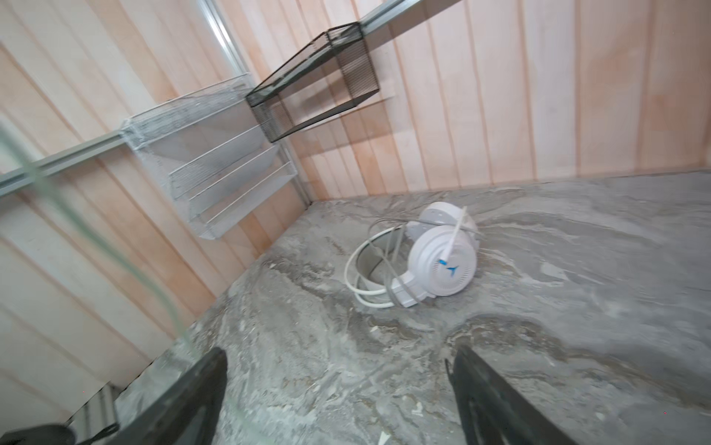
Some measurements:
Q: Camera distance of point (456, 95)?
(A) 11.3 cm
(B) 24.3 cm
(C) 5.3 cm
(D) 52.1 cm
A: D
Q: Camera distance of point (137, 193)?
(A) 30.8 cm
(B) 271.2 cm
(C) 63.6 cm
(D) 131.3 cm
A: C
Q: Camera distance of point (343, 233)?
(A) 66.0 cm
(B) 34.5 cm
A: A
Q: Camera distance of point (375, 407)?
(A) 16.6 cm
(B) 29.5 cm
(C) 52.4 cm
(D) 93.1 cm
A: B
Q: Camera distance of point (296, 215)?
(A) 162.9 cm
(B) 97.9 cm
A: B
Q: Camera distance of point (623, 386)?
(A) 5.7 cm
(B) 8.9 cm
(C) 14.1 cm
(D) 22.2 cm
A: D
